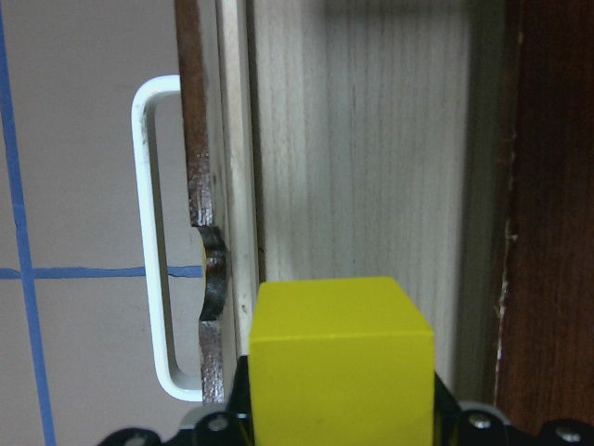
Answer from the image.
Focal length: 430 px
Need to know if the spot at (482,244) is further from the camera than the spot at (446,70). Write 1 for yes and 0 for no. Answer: 0
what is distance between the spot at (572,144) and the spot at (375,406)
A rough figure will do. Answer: 117 mm
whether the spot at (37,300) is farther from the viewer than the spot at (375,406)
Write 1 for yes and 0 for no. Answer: 1
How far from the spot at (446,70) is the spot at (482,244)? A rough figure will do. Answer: 104 mm
